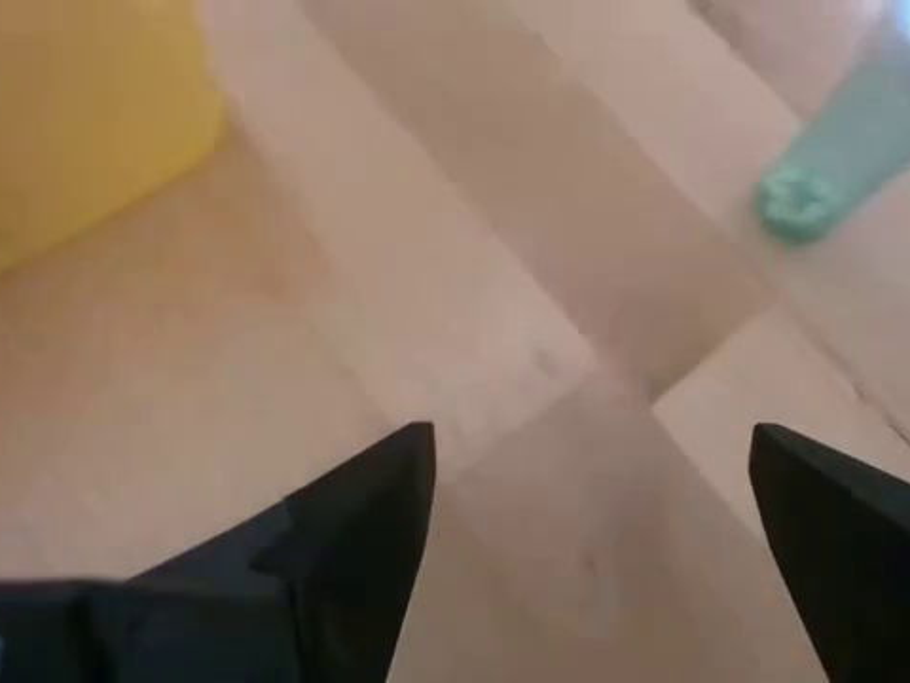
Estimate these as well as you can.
Depth-wise, along the approach, the yellow bin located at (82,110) lies in front of the fingers by 16 mm.
In the camera picture, the vertical way to aim at the yellow bin is up.
To bring the tool in line with the yellow bin, nudge it left.
